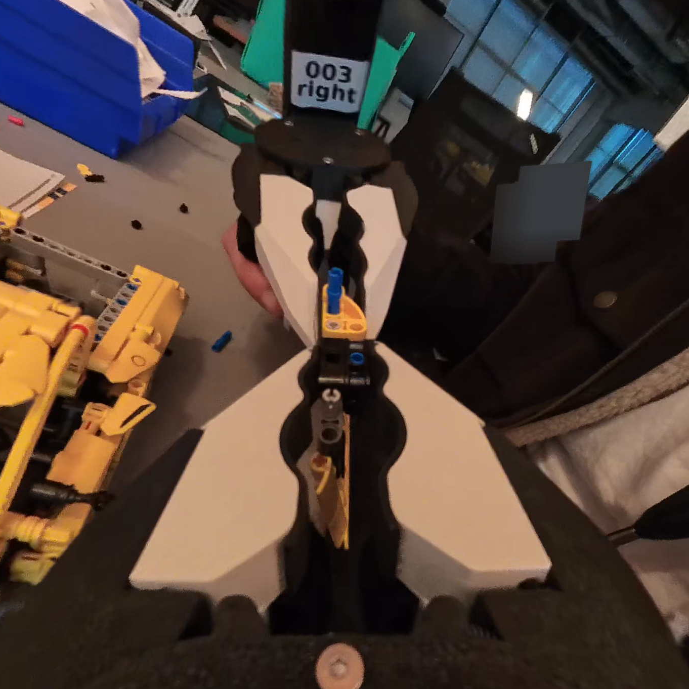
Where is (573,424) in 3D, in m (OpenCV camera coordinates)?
(0.163, 0.060, 0.283)

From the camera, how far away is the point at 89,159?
40.1 cm

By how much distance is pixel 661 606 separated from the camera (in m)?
0.211

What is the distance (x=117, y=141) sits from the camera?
16.46 inches

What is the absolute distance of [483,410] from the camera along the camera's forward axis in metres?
0.336

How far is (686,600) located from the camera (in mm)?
205

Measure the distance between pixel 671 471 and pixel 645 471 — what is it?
0.014 m

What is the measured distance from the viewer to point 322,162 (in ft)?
0.713

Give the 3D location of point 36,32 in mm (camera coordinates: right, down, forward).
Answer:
(-251, -248, 366)

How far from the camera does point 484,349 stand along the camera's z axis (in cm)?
35.9

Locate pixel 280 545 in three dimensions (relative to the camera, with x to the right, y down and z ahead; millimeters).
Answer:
(-11, 34, 65)

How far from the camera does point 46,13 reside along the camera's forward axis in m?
0.358

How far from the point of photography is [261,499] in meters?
0.074
